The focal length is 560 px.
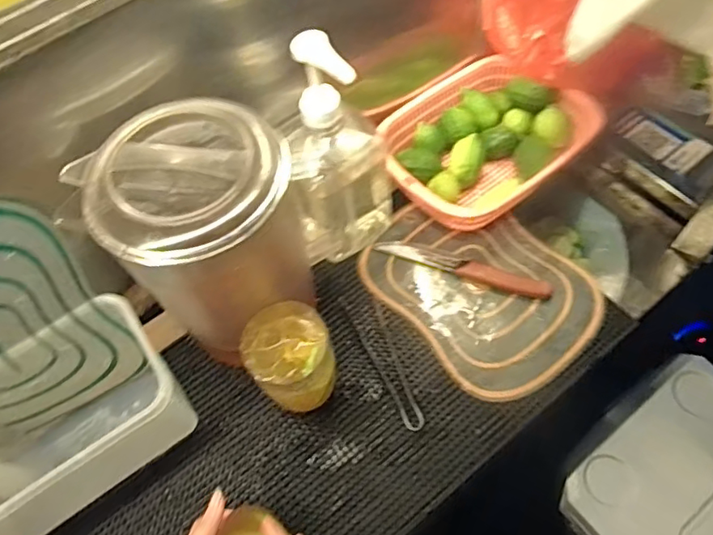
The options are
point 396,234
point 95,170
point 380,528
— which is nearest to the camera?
point 95,170

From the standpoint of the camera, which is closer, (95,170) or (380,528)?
(95,170)

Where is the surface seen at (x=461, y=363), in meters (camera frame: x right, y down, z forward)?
(0.123, 0.112, 0.659)

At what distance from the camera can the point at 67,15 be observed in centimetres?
45.1

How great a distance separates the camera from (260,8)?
1.933 ft

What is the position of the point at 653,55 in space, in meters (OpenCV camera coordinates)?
(0.400, -0.286, 0.745)

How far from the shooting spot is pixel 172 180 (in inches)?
18.42

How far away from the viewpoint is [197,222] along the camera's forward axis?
1.488ft

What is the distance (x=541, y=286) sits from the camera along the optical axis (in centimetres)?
67.0

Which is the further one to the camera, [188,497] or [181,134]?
[188,497]

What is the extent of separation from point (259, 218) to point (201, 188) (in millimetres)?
55

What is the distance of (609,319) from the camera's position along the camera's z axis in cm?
66.5

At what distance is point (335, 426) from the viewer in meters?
0.640

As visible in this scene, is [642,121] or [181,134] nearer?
[181,134]

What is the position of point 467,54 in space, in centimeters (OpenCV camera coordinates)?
(15.7, -30.2, 78.9)

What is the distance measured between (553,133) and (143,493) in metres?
0.674

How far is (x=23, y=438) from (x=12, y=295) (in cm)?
20.4

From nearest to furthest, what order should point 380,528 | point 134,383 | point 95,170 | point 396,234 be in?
point 95,170 < point 380,528 < point 134,383 < point 396,234

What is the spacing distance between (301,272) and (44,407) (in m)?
0.311

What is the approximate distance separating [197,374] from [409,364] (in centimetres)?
25.0

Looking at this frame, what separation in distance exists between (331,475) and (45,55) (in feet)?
1.591

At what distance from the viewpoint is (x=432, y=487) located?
1.968 ft

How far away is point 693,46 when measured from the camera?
571mm
